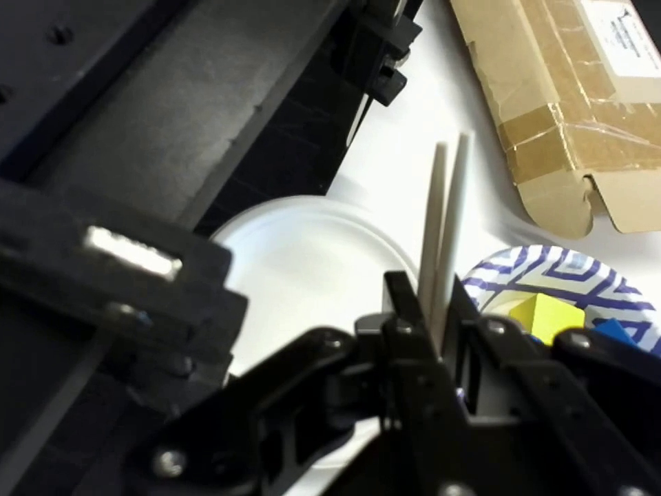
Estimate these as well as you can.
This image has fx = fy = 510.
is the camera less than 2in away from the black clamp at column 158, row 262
No
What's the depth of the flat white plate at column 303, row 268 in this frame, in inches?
Roughly 11.8in
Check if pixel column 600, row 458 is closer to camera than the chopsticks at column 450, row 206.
Yes
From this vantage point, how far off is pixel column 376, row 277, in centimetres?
Roughly 30.8cm
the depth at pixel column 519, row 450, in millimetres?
Roughly 89mm
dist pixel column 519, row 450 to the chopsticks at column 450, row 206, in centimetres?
Roughly 7.7cm
